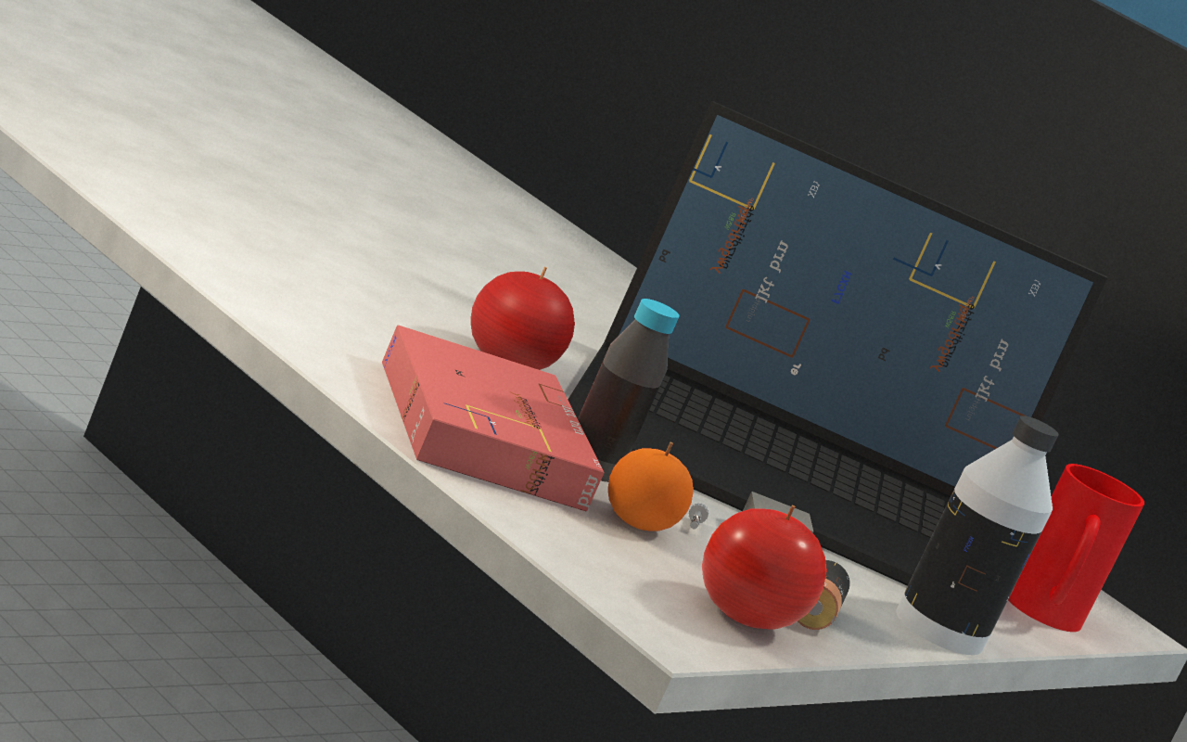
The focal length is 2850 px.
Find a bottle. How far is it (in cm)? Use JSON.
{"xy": [982, 543], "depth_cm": 202.5}
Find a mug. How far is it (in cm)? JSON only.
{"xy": [1076, 547], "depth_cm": 217.4}
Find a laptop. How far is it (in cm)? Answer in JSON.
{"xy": [841, 338], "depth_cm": 236.3}
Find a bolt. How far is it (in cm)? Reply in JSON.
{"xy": [697, 515], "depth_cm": 206.8}
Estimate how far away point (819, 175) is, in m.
2.356
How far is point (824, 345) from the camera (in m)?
2.364
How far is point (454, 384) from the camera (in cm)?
204.6
